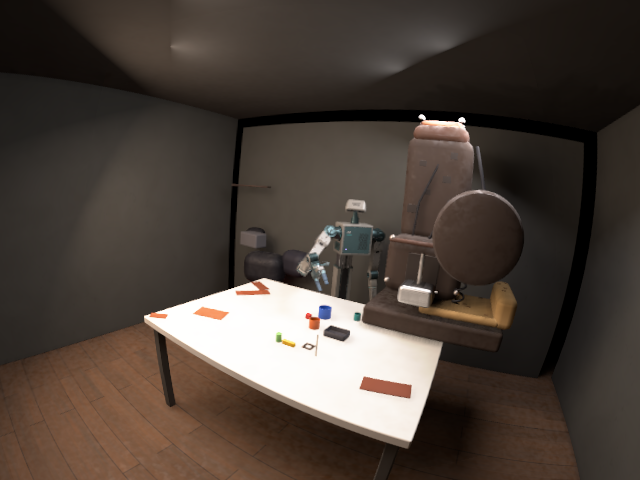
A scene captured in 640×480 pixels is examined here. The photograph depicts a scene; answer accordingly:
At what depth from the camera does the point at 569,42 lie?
0.91 metres

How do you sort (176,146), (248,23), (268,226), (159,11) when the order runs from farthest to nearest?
(268,226), (176,146), (248,23), (159,11)

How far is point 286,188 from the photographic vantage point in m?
3.52

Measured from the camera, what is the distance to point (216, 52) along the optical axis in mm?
1725

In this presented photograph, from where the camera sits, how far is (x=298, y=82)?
2350 millimetres

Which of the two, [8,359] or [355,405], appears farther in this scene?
[8,359]

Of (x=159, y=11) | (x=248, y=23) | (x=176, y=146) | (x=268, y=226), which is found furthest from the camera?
(x=268, y=226)

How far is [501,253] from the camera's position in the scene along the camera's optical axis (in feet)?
4.38

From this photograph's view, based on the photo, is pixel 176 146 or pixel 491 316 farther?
pixel 176 146

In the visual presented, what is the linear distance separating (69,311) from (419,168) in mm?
3380

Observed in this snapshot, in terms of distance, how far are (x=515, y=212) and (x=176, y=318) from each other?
207.7 cm

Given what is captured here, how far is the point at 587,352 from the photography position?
1668 millimetres

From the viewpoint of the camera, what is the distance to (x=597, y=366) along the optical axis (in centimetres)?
143.1

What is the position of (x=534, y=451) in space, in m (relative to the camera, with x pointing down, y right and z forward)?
(1.538, 1.560, 1.399)

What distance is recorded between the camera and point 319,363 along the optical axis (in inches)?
57.11

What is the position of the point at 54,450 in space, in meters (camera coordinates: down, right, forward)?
(1.323, -1.668, 1.011)

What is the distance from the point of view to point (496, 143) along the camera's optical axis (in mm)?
2381

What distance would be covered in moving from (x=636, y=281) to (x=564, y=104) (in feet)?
4.67

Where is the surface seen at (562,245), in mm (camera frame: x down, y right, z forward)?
(51, 2260, 2165)

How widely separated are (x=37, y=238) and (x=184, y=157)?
1923mm

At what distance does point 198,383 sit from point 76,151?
7.755ft

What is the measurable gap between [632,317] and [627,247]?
52.7 centimetres

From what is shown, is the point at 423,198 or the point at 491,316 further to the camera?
the point at 423,198
